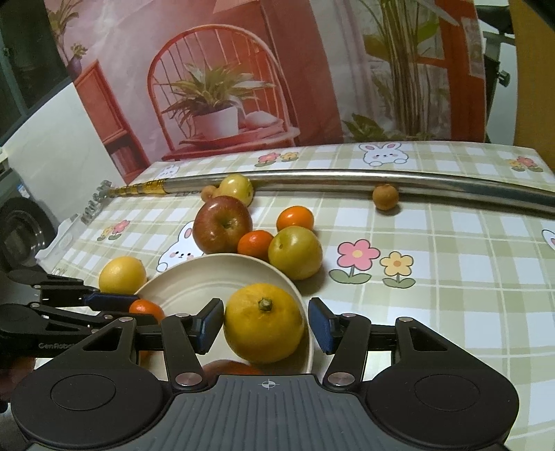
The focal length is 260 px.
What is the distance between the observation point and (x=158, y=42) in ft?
1.674

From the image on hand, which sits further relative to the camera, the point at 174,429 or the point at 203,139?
the point at 203,139

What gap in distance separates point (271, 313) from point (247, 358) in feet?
0.112

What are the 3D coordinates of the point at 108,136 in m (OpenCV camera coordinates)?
(-0.601, -0.403, 0.789)

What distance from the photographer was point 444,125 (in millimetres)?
472

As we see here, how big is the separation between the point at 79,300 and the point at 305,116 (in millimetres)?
622

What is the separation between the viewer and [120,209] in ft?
1.671

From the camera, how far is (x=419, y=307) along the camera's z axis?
18.1cm

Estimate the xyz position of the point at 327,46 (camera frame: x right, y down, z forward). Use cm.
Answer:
(13.7, -44.3, 45.2)

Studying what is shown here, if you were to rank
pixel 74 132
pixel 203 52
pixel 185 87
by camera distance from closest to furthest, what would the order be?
pixel 203 52 < pixel 185 87 < pixel 74 132

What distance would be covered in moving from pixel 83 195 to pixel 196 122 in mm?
1025

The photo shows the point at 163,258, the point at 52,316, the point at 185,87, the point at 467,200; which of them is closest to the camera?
the point at 52,316

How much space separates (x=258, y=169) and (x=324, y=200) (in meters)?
0.162

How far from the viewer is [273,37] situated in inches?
18.27

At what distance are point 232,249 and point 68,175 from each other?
4.903 ft

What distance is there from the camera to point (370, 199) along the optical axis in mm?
294

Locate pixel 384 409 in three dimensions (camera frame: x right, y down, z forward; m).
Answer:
(0.025, 0.036, 0.044)

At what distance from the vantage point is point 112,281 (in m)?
0.249

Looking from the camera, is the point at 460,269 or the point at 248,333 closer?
the point at 248,333

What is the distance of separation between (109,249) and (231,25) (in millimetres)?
568

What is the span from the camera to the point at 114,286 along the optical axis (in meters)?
0.248

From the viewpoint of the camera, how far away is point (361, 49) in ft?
1.414
